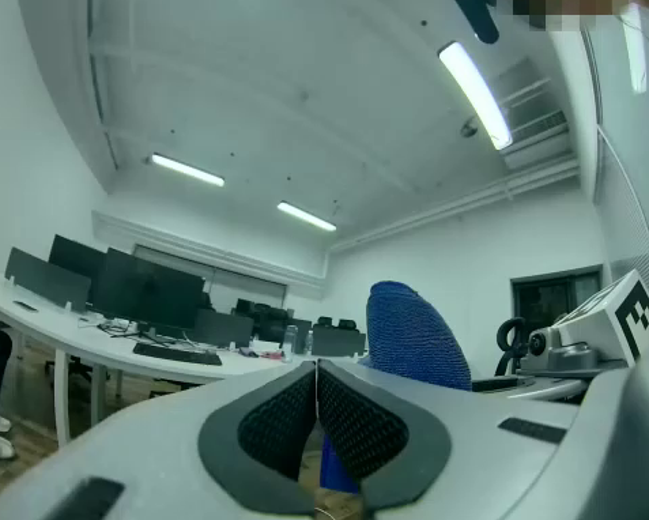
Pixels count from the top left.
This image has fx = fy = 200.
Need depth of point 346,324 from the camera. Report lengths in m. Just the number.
3.590
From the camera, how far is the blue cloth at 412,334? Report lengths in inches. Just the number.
4.6
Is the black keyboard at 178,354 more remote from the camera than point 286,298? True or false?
False.
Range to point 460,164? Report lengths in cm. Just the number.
258.1
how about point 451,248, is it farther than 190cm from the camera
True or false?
True.
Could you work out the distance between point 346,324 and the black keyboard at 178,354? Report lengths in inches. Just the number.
120.2
